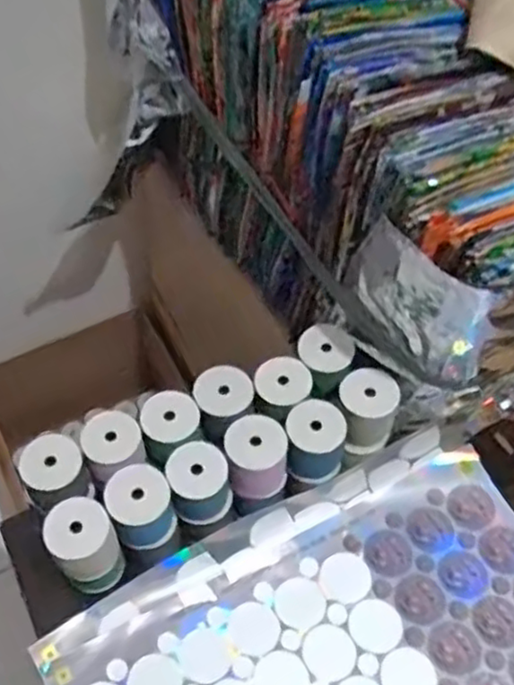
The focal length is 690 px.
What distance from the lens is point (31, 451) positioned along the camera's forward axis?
61.8cm

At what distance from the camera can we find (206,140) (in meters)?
0.86

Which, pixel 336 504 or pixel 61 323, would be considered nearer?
pixel 336 504

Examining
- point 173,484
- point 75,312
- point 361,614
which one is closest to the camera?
point 173,484

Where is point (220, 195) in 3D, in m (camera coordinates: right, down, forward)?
(-0.047, -0.181, 0.871)

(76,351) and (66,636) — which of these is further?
(76,351)

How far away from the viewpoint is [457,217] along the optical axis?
52.7 cm

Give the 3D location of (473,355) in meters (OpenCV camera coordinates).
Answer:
(0.181, 0.012, 0.594)

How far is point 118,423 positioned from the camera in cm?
63.4

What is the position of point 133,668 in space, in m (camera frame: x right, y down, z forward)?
(-0.114, 0.299, 0.611)

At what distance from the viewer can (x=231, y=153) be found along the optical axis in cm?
81.4

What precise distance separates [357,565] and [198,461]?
203mm

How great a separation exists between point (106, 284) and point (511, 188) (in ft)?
3.05

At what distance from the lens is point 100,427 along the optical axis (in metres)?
0.63

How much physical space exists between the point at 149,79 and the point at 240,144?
223mm

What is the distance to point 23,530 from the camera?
0.68 m

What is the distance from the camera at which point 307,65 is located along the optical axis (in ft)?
1.98

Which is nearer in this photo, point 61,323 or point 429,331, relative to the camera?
point 429,331

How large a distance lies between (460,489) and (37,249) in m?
0.85

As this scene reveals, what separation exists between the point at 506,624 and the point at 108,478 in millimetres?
402

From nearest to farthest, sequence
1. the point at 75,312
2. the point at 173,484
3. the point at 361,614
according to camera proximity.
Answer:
the point at 173,484
the point at 361,614
the point at 75,312

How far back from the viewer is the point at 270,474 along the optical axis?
65.6cm

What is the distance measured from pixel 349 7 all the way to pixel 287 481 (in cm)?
42.7
